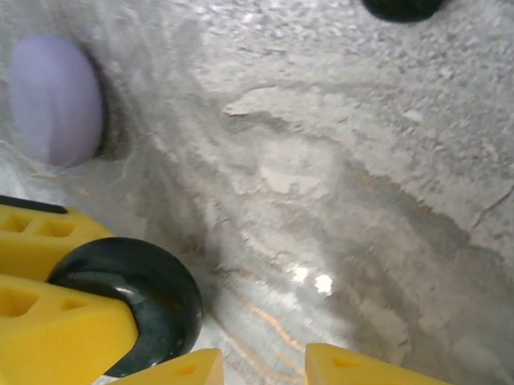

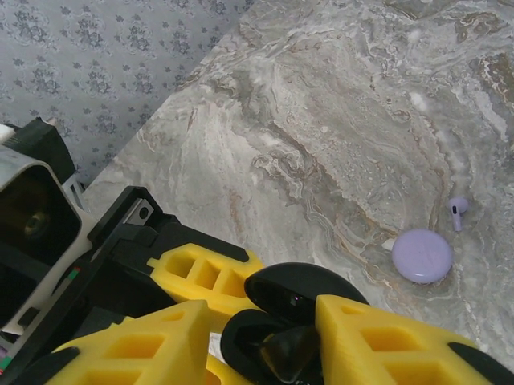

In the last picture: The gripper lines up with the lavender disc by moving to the right.
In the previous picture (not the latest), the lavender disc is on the left.
